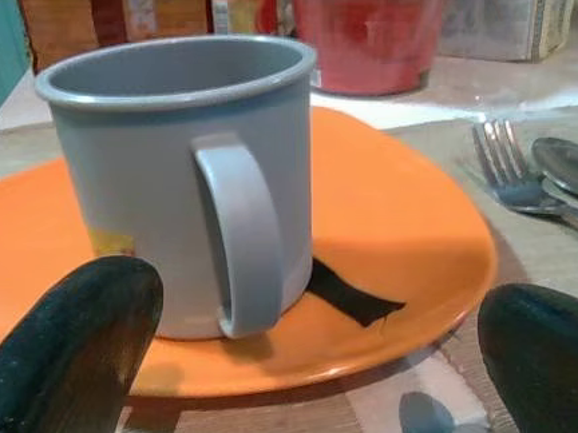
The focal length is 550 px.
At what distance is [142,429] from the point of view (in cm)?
15.2

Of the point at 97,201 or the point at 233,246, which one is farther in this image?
the point at 97,201

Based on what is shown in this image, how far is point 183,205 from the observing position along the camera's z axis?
6.04 inches

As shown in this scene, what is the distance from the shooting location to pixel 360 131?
307mm

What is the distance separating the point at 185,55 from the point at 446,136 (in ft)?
0.636

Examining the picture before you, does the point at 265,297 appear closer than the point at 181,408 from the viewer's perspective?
Yes

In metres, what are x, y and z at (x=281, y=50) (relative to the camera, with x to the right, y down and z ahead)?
(-0.003, -0.056, 0.186)

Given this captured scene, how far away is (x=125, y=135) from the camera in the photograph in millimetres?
144

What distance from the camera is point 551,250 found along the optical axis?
0.228m

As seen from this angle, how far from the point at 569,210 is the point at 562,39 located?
1.138ft

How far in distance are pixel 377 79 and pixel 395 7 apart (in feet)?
0.171

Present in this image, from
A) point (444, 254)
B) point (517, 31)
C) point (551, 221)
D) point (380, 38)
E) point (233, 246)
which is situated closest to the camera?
point (233, 246)

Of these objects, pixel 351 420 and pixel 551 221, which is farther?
pixel 551 221

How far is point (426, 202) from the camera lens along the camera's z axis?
0.243 m

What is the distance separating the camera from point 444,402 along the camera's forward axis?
159 mm

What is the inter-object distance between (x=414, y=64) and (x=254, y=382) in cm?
33.9

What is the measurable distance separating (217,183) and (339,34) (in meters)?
0.312

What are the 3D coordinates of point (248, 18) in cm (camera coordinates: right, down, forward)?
(-3.5, -16.6, 46.3)

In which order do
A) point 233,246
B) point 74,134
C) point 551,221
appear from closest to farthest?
point 233,246 → point 74,134 → point 551,221

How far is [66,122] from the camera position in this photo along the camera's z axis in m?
0.148

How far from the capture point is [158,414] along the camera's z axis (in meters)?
0.156

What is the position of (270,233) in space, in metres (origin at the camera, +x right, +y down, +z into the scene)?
(-0.004, 0.004, 0.127)

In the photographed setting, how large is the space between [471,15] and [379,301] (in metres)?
0.406
